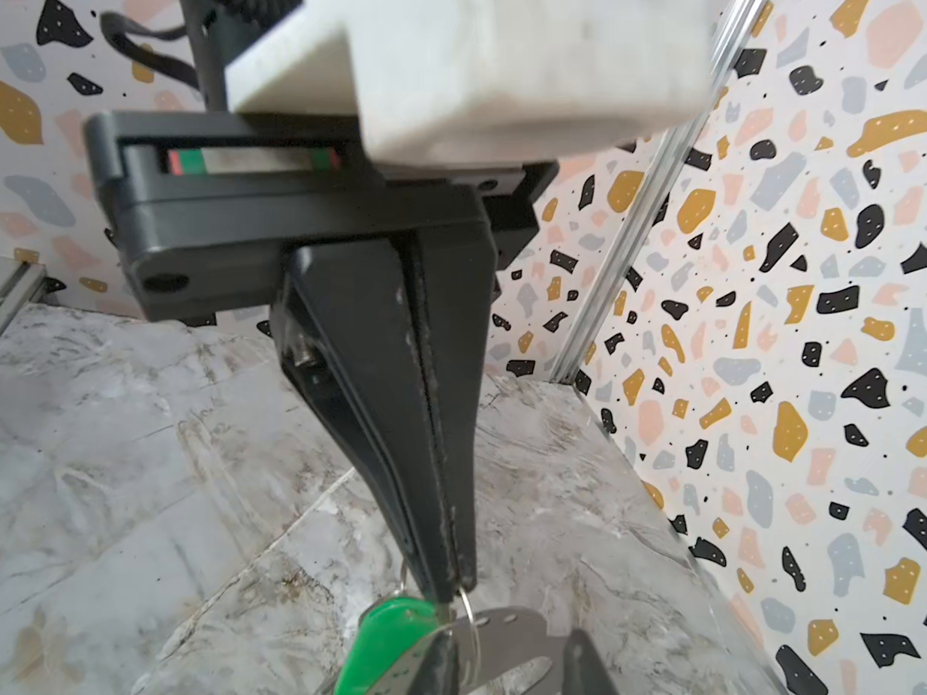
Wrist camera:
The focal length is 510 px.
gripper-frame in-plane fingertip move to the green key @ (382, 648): Left: 3.2 centimetres, down: 3.4 centimetres.
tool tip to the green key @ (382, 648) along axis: 2.6 centimetres.
